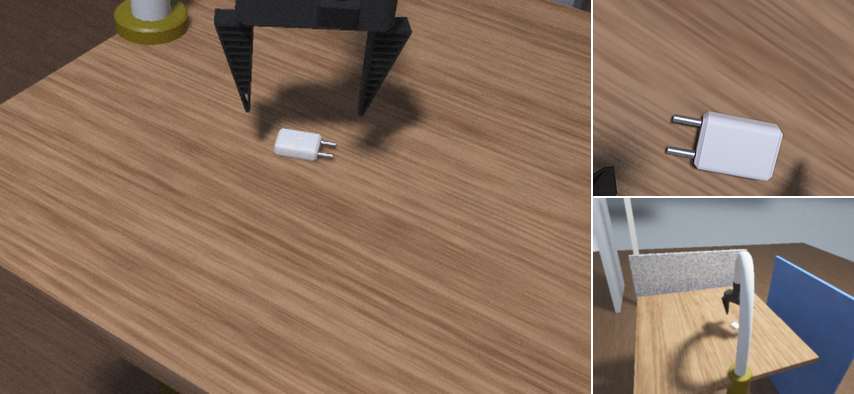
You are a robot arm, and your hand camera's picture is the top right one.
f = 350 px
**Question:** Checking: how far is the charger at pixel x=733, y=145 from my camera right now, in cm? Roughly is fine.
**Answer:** 19 centimeters

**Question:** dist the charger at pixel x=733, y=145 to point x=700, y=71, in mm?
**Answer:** 44 millimeters

